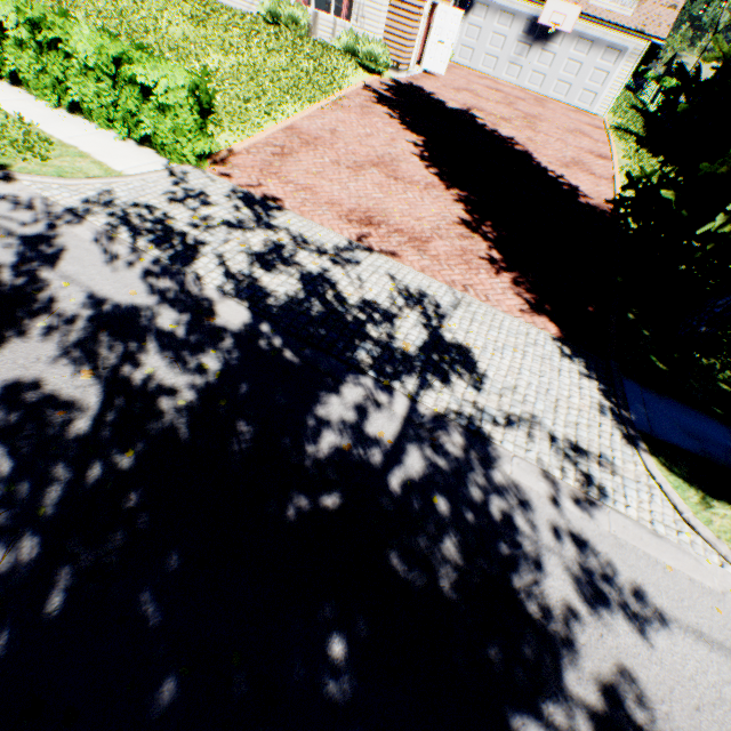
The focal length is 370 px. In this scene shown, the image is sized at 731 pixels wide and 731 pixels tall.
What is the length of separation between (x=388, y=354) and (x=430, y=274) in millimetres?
2839

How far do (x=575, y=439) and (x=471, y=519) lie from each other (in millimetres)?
2354

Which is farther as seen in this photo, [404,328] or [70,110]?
[70,110]

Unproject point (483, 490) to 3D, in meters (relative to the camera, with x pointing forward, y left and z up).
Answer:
(4.54, -1.47, -1.55)

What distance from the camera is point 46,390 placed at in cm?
413

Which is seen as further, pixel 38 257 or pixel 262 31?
pixel 262 31

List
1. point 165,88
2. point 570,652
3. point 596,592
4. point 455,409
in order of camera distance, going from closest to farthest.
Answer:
point 570,652 → point 596,592 → point 455,409 → point 165,88

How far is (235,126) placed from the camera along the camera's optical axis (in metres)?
10.3

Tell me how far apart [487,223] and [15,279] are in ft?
31.1

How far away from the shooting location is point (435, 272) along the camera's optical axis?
308 inches

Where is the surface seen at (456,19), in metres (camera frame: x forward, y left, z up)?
(15.76, -3.91, 14.90)

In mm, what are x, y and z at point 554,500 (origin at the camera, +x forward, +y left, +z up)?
(4672, -2416, -1730)

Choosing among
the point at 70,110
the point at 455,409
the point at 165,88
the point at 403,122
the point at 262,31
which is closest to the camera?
the point at 455,409

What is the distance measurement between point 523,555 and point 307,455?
2.70m

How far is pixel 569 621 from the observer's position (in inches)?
148

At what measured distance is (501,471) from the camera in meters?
4.79

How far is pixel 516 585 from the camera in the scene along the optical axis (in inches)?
153

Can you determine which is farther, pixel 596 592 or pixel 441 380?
pixel 441 380

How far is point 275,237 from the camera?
7277mm

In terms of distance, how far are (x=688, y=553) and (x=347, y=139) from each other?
11995 mm

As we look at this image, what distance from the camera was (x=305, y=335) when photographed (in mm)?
5621

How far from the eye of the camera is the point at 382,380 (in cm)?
538

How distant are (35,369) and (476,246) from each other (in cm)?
840
